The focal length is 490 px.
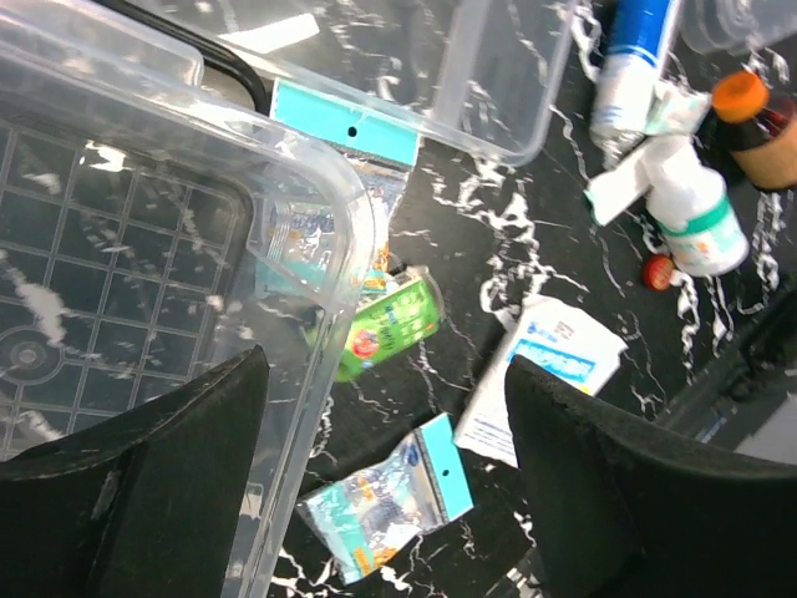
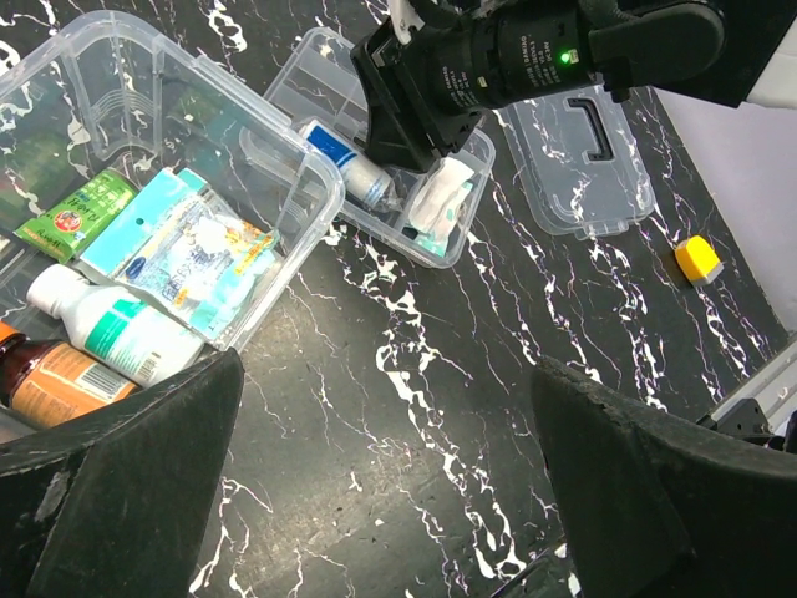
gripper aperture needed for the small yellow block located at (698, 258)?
0.048 metres

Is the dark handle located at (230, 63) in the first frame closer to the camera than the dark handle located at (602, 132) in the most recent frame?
yes

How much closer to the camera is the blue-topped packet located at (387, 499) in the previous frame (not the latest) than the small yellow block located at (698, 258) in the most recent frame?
0.274 metres

